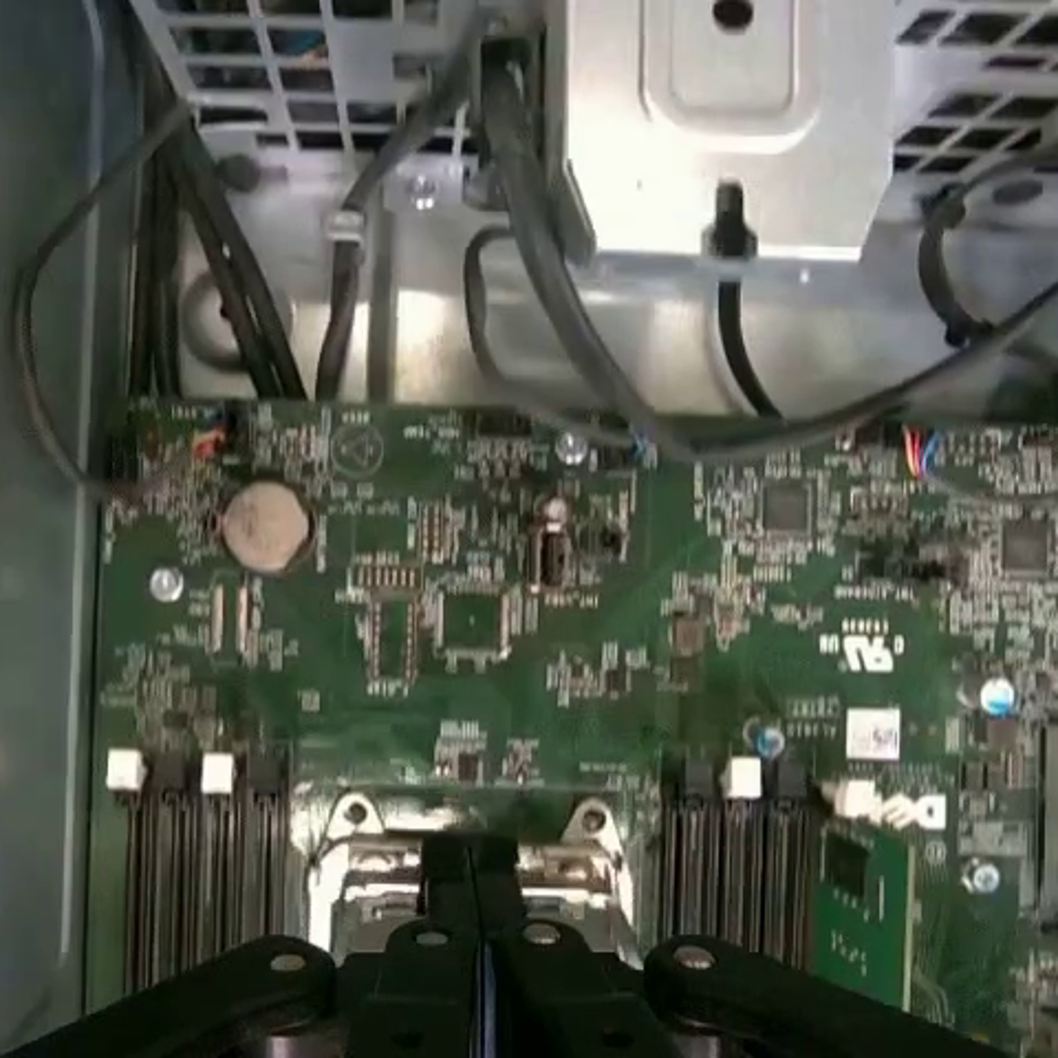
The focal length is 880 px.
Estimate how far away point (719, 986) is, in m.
0.10
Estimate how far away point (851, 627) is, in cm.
20.7
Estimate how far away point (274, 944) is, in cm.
11.2
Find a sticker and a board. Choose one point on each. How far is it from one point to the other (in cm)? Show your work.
Sticker: pixel (873, 728), depth ≈ 20.6 cm
Board: pixel (510, 622), depth ≈ 20.6 cm
Difference across the image ≈ 9.0 cm
Depth difference = 20.6 - 20.6 = 0.0 cm
Straight-line distance = √(difference across the image² + depth difference²) = √(9.0² + 0.0²) = 9.0 cm
